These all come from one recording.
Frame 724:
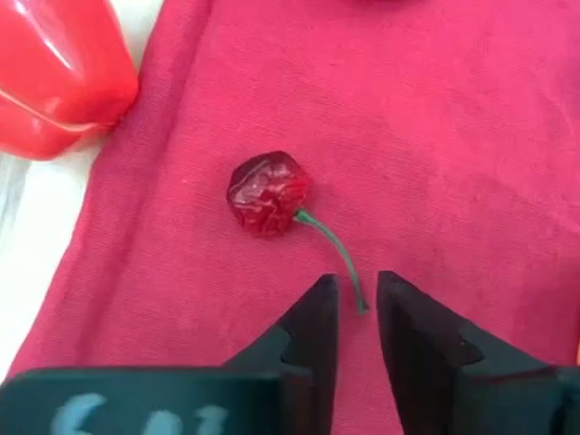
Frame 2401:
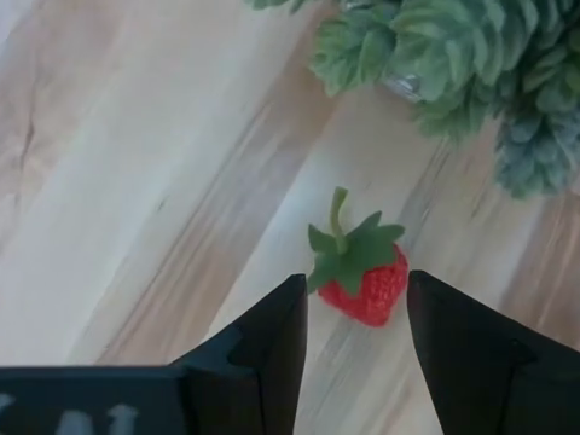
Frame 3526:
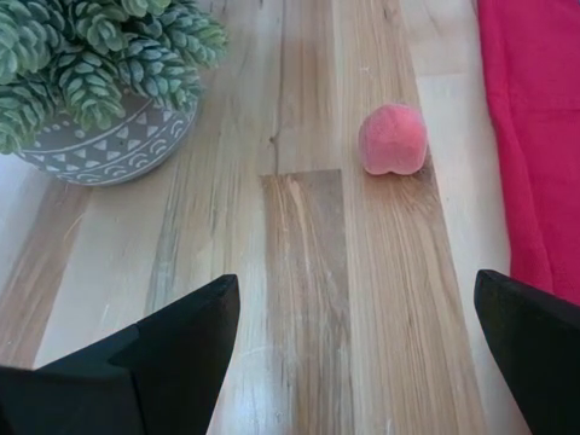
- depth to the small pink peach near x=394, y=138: 17 cm.
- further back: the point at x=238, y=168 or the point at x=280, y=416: The point at x=238, y=168.
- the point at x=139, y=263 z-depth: 18 cm.
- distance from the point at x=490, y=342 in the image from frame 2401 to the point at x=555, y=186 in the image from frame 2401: 5 cm.
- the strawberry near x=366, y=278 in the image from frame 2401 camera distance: 15 cm.
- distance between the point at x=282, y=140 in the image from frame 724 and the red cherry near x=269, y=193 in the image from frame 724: 2 cm.
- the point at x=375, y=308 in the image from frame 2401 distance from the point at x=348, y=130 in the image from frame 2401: 7 cm.
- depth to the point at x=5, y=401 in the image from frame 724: 4 cm.
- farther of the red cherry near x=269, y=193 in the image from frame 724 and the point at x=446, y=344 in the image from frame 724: The red cherry near x=269, y=193 in the image from frame 724.
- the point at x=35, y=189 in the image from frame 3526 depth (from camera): 22 cm.
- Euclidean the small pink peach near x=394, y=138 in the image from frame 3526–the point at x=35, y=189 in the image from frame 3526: 19 cm.
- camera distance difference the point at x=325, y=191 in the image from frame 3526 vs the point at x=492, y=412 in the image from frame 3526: 6 cm.
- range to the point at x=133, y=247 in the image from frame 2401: 16 cm.
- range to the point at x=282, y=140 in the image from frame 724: 12 cm.
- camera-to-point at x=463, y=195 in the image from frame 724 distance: 12 cm.
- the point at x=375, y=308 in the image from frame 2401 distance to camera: 15 cm.
